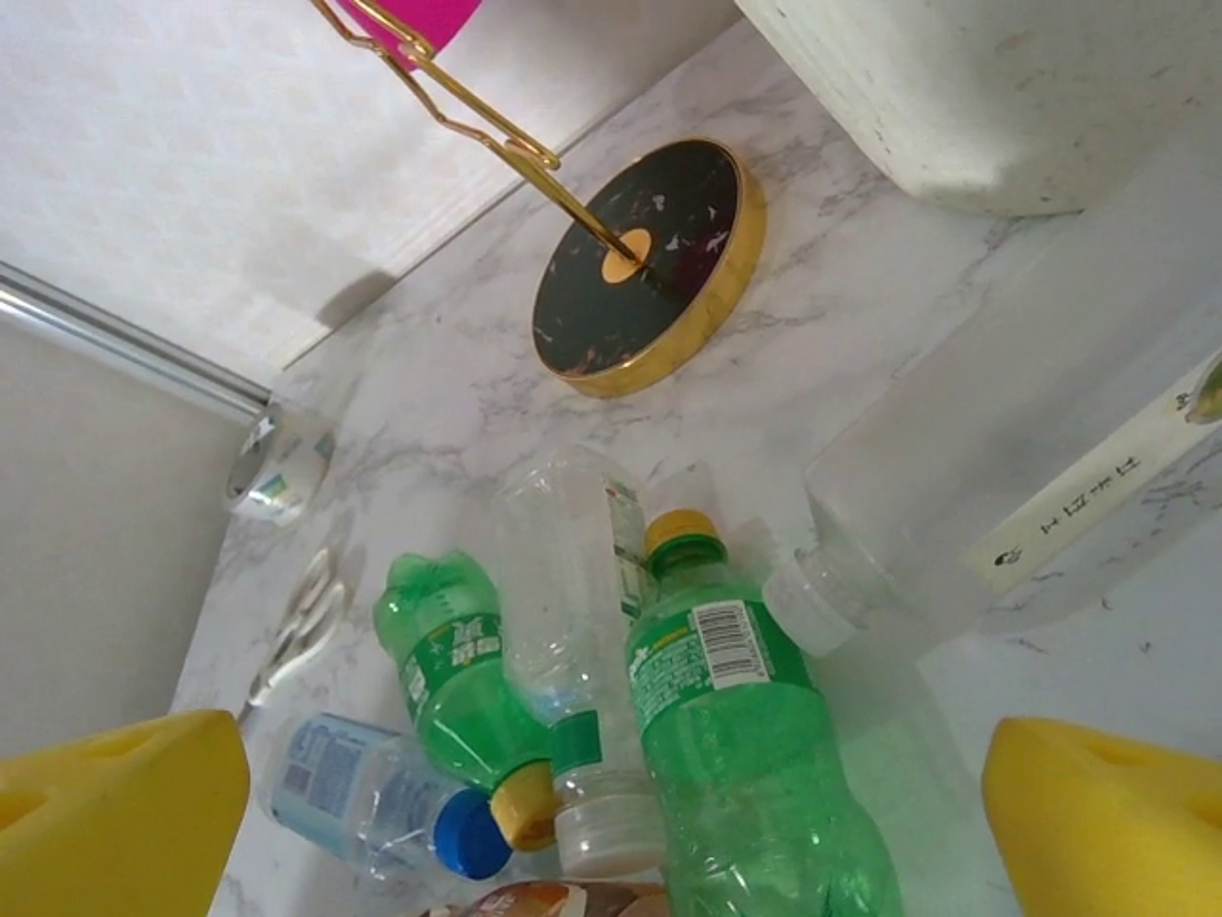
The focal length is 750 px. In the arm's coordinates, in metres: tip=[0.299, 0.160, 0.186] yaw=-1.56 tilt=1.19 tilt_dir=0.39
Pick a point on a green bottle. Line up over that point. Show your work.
Green bottle: pixel (747, 746)
Spot straight below the gripper: (1055, 876)
Gap right in the image ≈ -0.058 m
Gap up in the image ≈ 0.033 m
Image right, in the arm's axes = (cos(yaw), sin(yaw)) = (cos(-1.56), sin(-1.56)) = (0.011, -1.000)
Image up, in the arm's axes = (-sin(yaw), cos(yaw)) = (1.000, 0.011)
Move = gap right × image right + gap up × image up = -0.058 × (0.011, -1.000) + 0.033 × (1.000, 0.011) = (0.032, 0.058) m
Target = tip + move = (0.299, 0.160) + (0.032, 0.058) = (0.331, 0.218) m
Distance to move = √(0.032² + 0.058²) = 0.066 m
Lined up before moving (within 0.02 m)? 0.066 ≥ 0.02, so no
